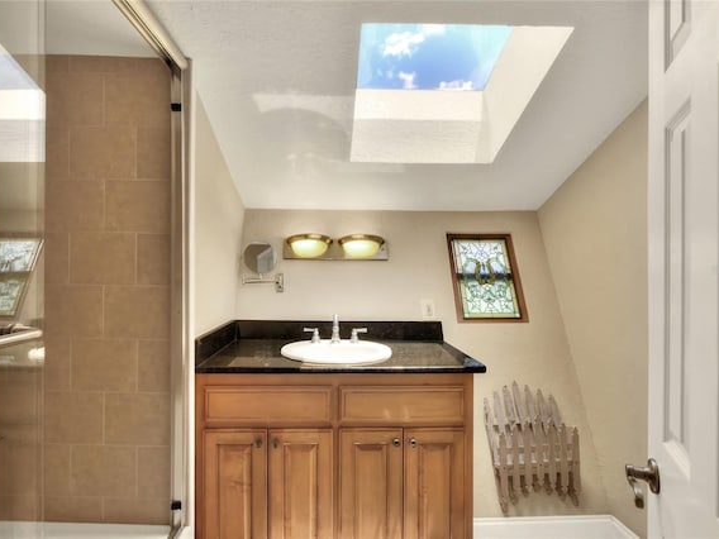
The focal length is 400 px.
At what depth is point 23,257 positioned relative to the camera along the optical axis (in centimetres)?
73

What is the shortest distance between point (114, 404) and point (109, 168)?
0.92m

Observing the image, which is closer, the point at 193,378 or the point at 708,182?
the point at 708,182

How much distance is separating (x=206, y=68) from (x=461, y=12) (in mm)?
977

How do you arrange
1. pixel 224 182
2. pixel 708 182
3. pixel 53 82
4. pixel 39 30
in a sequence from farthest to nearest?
1. pixel 224 182
2. pixel 53 82
3. pixel 39 30
4. pixel 708 182

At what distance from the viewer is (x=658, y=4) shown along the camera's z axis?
75 cm

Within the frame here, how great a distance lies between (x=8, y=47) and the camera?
660 millimetres

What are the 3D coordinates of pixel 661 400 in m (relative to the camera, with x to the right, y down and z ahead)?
(0.55, 0.24, 0.74)

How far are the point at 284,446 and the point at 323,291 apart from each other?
0.98m

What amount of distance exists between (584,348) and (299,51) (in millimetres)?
2071

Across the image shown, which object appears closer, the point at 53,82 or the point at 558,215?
the point at 53,82

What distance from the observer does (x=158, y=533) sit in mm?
1544

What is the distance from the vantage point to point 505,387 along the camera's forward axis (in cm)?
234

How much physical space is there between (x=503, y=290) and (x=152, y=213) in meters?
2.01

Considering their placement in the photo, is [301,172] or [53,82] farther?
[301,172]

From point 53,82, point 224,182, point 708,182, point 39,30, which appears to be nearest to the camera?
point 708,182

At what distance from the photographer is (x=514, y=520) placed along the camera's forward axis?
7.13 feet

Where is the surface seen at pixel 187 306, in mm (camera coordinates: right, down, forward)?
(-687, 149, 1595)

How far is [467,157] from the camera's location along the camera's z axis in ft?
6.93

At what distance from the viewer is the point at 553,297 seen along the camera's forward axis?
97.9 inches

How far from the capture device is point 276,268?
245cm

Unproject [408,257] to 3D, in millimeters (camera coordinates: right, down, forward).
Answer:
(301, -75, 2506)

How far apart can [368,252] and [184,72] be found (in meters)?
1.32
